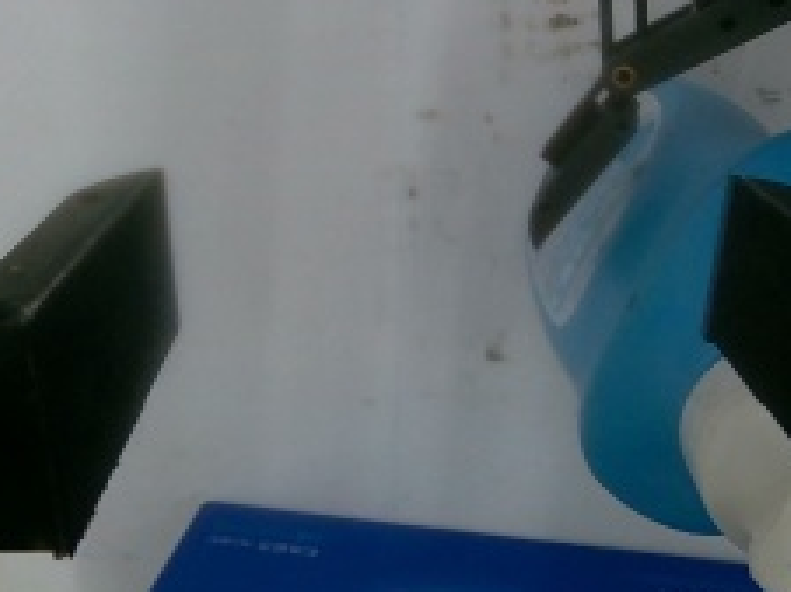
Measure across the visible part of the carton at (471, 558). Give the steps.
Real size ≈ 22.4 cm
Endpoints: (173, 558), (708, 558)
Size in pixels = 708 − 173 = 535 px
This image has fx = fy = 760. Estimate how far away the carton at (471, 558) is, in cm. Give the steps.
Depth = focal length × real size / size in pixels = 760 × 22.4 / 535 = 31.8 cm
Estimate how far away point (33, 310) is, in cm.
7.2
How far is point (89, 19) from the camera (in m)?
0.305
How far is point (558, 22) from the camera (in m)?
0.281
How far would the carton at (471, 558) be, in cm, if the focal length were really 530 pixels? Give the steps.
Depth = focal length × real size / size in pixels = 530 × 22.4 / 535 = 22.2 cm
